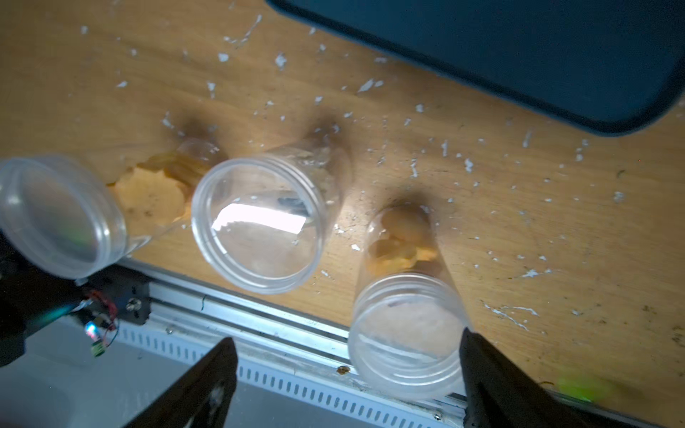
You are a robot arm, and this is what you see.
(1) From where this photo was taken, how far away is pixel (72,349)? Answer in a sentence.
Solution: Pixel (72,349) has a depth from the camera of 13.5 in.
(2) Is pixel (131,331) more remote from the camera than the cookies @ (398,240)?
Solution: Yes.
(3) What's the range from the camera to pixel (364,119)? Answer in a sentence.
Solution: Seen from the camera, pixel (364,119) lies at a depth of 7.9 in.
(4) Need depth of pixel (627,47) from the camera. Answer in a sentence.
Solution: The depth at pixel (627,47) is 6.3 in.
(5) Depth order question: does pixel (130,229) come after pixel (231,71) going away from the camera?
Solution: No.
